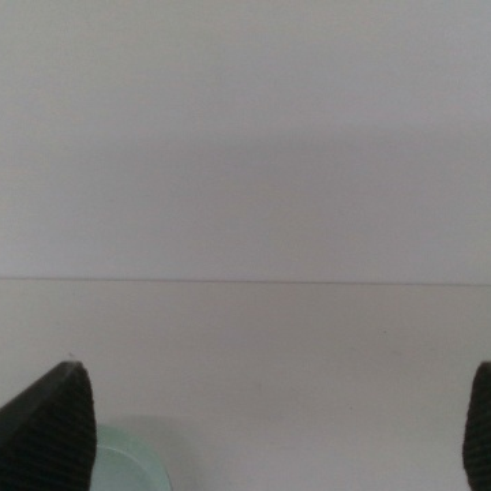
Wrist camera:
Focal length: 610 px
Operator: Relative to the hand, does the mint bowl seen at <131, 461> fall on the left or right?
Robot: Left, as far as I can tell.
